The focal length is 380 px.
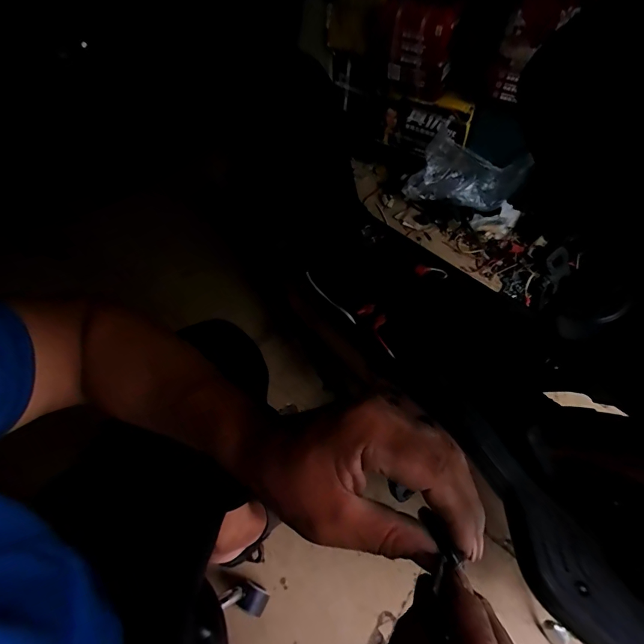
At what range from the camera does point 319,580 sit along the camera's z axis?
0.71 meters

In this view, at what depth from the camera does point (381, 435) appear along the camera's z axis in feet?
0.68

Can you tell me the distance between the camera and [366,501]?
210mm

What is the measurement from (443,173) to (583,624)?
110.1 centimetres

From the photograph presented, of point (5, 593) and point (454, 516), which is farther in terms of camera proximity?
point (5, 593)

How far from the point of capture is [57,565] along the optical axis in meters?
0.28

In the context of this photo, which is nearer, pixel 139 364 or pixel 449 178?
pixel 139 364

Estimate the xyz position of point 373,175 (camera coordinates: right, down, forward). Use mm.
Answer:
(193, -550, 1439)

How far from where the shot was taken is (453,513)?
197 millimetres

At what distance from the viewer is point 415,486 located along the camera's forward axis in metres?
0.20

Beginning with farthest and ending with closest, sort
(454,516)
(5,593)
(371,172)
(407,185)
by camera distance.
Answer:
(371,172), (407,185), (5,593), (454,516)

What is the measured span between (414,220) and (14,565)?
1.23 m

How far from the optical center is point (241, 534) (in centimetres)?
64.8

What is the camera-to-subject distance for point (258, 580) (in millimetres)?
715

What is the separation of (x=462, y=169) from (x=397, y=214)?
9.12 inches

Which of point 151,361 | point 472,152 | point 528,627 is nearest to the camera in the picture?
point 151,361

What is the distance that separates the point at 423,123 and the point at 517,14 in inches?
15.31

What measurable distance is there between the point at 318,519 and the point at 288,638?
0.66 m

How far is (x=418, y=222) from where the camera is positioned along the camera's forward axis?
1254 millimetres

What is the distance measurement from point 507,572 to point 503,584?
2.7 cm

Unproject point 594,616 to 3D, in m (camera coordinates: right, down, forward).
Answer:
(0.289, 0.313, 0.406)

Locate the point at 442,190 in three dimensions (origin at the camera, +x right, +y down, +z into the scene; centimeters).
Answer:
(37.1, -40.6, 117.8)

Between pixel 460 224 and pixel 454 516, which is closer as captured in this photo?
pixel 454 516
